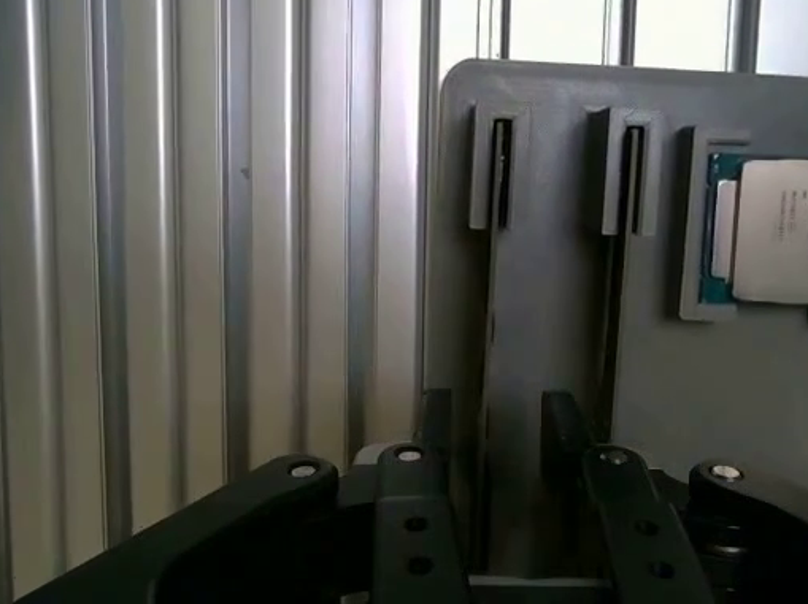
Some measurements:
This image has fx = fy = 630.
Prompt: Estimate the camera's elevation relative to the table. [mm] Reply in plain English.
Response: It's 200 millimeters up.

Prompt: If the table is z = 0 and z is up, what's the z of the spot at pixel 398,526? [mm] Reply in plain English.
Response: Its height is 119 millimeters.

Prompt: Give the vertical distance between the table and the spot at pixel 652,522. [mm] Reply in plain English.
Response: Its height is 119 millimeters.

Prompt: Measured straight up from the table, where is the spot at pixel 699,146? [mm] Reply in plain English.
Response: Its height is 19 millimeters.

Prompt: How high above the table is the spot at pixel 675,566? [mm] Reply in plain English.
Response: Its height is 130 millimeters.

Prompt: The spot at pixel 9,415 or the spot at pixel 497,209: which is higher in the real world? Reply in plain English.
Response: It's the spot at pixel 497,209.

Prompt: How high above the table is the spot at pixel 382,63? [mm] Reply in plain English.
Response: It's 0 millimeters up.

